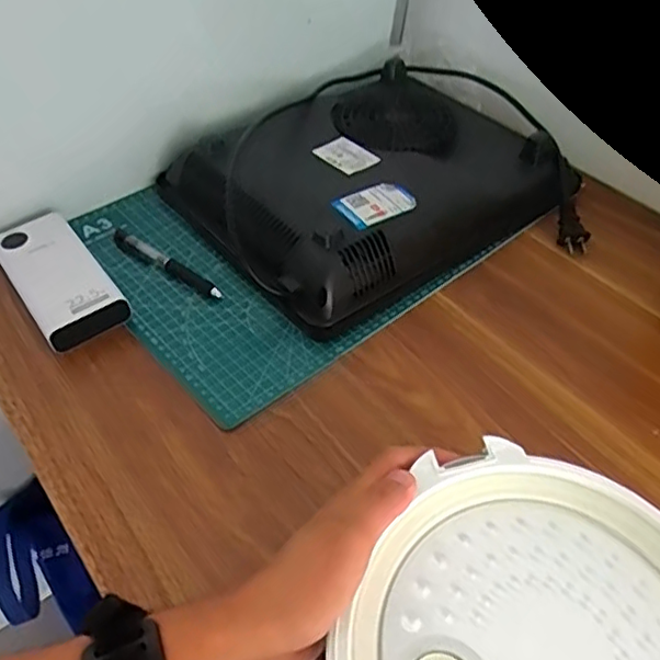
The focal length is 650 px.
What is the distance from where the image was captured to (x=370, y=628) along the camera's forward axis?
1.039ft

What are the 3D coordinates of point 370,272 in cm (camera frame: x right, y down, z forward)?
(3.3, -4.7, 52.9)

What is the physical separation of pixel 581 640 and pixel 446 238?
1.151ft

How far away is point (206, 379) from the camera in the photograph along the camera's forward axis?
1.611 ft

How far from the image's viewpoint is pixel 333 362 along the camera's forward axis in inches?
19.90

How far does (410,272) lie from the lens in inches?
21.81

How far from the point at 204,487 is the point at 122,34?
0.34 m

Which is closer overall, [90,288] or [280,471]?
[280,471]

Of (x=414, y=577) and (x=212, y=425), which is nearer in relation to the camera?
(x=414, y=577)

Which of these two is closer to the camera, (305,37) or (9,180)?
(9,180)

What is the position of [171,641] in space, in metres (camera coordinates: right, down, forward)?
(-0.073, 0.145, 0.299)

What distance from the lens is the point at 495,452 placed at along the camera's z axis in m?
0.37

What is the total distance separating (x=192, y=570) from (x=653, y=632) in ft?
0.83

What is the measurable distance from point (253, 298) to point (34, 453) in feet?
0.68

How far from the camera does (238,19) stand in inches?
23.80

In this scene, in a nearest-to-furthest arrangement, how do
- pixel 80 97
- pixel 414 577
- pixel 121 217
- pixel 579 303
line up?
pixel 414 577, pixel 80 97, pixel 579 303, pixel 121 217

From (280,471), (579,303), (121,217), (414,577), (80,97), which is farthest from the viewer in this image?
(121,217)

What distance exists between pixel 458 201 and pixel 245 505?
1.122 feet

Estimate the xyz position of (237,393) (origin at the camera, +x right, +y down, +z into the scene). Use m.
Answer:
(-0.069, 0.047, 0.481)

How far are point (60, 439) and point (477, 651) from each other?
1.011ft

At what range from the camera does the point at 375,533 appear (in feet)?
1.07

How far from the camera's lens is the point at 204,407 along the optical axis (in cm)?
47.4

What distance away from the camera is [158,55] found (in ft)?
1.78
